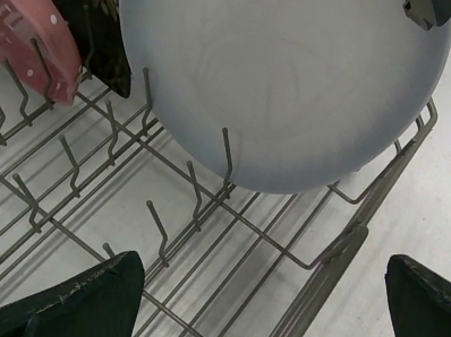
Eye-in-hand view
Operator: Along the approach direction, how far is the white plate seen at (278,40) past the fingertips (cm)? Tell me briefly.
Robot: I'd say 19.2 centimetres.
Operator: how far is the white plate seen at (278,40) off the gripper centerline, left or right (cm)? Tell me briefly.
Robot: That's 0.4 centimetres to the right.
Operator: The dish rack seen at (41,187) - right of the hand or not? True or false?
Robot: false
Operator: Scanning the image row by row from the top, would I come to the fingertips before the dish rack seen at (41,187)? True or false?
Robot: False.
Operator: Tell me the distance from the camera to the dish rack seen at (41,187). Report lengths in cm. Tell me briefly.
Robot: Estimated at 41.6 centimetres.
